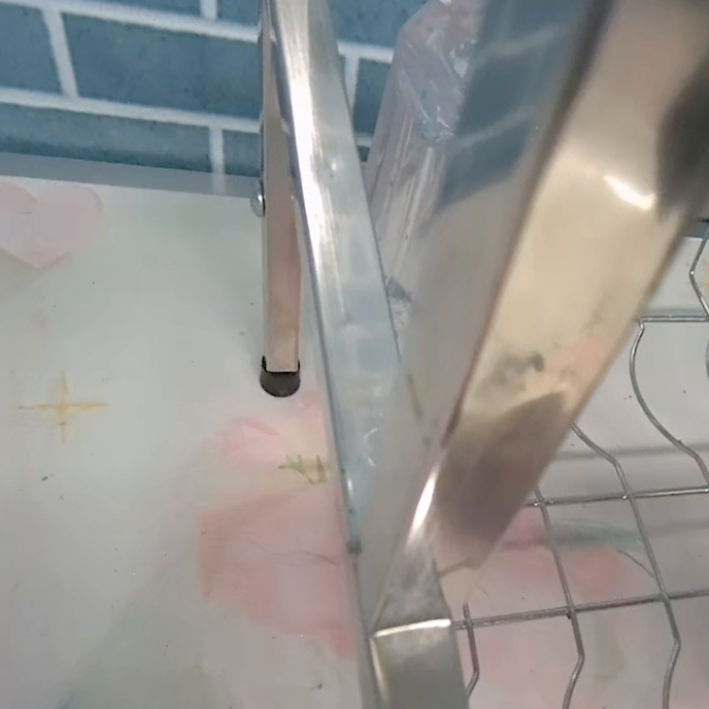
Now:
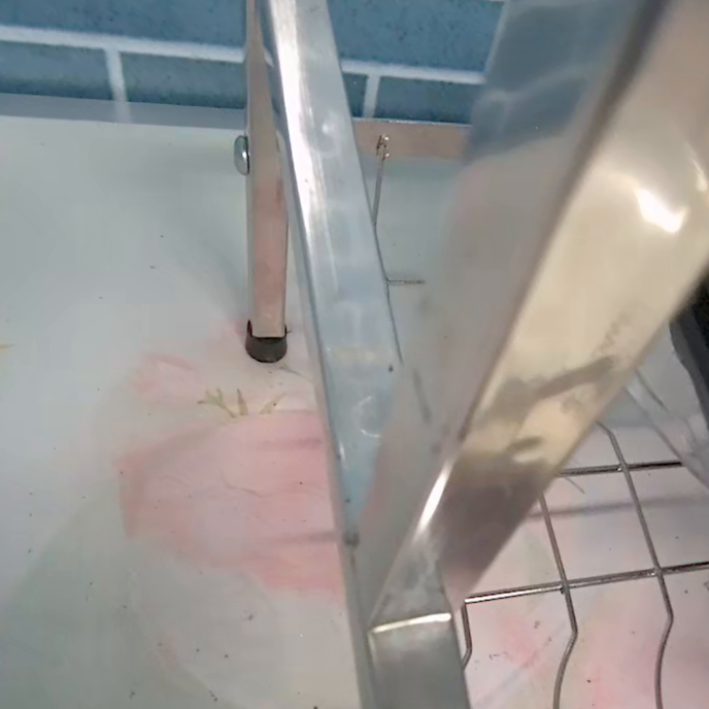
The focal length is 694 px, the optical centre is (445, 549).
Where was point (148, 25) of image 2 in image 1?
[251, 106]
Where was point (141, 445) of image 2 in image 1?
[222, 506]
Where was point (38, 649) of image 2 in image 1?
[113, 706]
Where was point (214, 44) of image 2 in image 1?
hidden
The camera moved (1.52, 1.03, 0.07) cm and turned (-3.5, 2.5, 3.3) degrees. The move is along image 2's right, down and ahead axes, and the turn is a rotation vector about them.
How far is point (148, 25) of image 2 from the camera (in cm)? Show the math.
Match in image 1: (251, 106)
Lens distortion: small, but non-square pixels can throw off triangulation
Depth by eye: about 31.4 cm
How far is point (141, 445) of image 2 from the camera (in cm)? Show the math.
Match in image 1: (222, 506)
Lens distortion: small
Without the rotation = (222, 506) rotated by (3.5, -2.5, -3.3) degrees = (183, 476)
Shift in x = 183 - 141 = 42 px
Pixels from centre = 183 - 445 = -262 px
Depth = (focal length * move right - pixels from centre * move ahead) / shift = (694 * 1.52 - (-262) * 0.07) / 42 = (1054.88 - (-18.34)) / 42 = 1073.22 / 42 = 25.6 cm
